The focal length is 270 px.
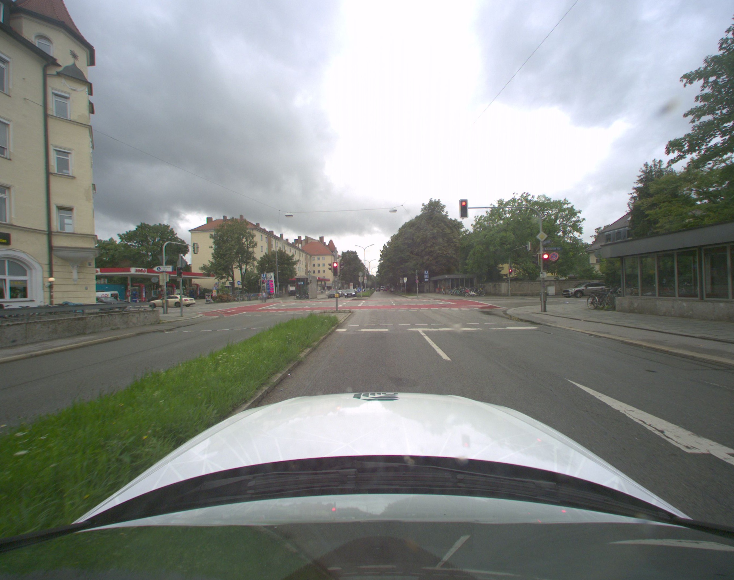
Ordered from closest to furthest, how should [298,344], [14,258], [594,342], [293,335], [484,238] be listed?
[298,344]
[293,335]
[594,342]
[14,258]
[484,238]

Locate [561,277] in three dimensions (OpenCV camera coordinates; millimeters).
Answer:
(26631, -1544, 38717)

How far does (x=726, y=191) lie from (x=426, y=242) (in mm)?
44367

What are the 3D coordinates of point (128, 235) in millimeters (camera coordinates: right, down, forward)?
(-55773, -11976, 62895)

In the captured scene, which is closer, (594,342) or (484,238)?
(594,342)

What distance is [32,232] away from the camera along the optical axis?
51.5 ft

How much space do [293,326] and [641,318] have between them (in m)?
12.3

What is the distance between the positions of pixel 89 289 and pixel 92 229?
13.3ft

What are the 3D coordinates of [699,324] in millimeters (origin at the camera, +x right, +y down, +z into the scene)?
(9963, 1094, 8372)

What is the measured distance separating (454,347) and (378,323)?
5.07 metres

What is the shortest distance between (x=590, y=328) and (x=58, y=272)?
90.9 feet

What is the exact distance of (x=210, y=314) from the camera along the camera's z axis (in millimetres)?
19736

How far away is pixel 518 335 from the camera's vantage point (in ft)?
27.5

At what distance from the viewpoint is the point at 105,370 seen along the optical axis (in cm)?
570

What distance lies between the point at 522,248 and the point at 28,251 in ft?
137

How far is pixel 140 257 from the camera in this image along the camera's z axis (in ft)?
210

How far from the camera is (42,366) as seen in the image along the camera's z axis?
20.9ft

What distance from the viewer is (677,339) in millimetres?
6864

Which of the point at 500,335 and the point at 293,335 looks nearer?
the point at 293,335

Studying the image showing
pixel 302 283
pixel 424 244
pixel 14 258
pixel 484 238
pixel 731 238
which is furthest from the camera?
pixel 424 244

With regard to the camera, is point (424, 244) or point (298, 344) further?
point (424, 244)

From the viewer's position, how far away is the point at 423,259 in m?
55.6

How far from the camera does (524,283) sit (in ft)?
111
